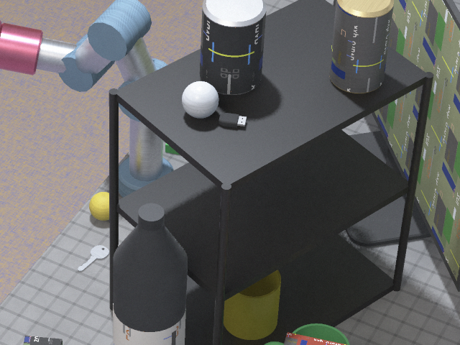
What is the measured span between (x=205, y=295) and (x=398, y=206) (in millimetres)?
325

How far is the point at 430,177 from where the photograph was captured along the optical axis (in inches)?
93.21

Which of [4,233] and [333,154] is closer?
[333,154]

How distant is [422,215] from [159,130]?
49.6 centimetres

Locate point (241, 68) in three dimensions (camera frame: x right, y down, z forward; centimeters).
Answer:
(1.4, -12.1, 209.9)

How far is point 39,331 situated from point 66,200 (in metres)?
1.53

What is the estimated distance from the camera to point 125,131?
4.03 meters

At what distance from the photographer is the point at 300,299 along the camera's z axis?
2389mm

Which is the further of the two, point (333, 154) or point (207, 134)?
point (333, 154)

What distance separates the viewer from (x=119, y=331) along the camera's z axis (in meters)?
2.17

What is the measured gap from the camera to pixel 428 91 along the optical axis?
7.165 ft

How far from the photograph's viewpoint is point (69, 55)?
2.59m

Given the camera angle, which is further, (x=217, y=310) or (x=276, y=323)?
(x=276, y=323)

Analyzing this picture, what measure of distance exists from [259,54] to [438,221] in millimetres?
402

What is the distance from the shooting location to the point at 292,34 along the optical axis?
7.278 ft

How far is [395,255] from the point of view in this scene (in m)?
2.47

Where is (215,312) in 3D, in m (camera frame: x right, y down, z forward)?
(-0.017, 0.167, 2.149)
